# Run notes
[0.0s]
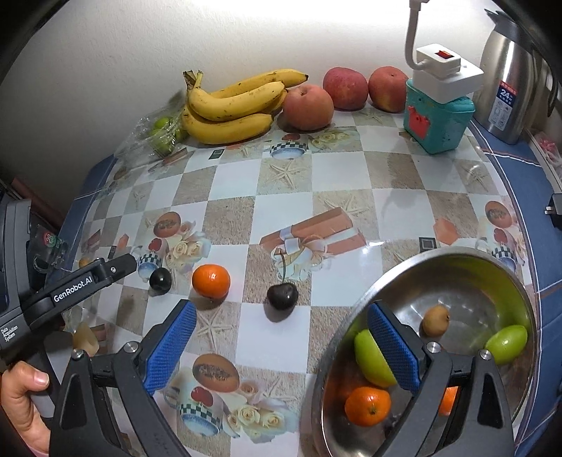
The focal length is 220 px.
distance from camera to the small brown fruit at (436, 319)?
Roughly 13.2 cm

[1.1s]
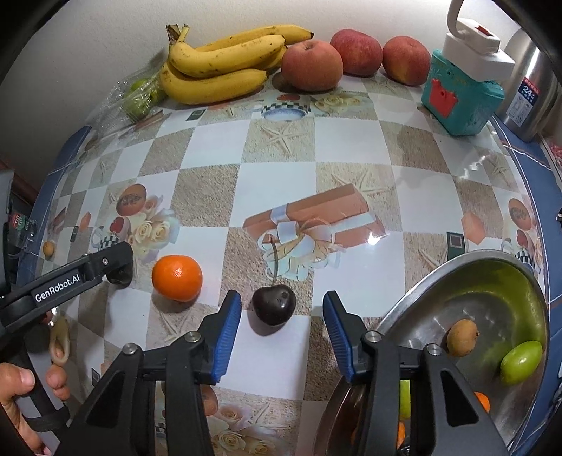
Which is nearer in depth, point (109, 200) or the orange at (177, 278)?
The orange at (177, 278)

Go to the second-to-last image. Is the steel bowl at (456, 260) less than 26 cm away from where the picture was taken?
Yes

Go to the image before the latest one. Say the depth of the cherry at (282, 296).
Roughly 17.7 cm

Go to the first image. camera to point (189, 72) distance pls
Roughly 26.1 cm

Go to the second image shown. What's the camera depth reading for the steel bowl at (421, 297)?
Roughly 10.0 cm

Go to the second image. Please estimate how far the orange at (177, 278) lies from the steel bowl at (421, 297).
Roughly 14.9 cm

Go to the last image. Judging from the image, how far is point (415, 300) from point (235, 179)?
Roughly 16.4 cm

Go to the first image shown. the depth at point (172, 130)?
Roughly 31.6 cm

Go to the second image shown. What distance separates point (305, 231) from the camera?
Roughly 15.6 cm

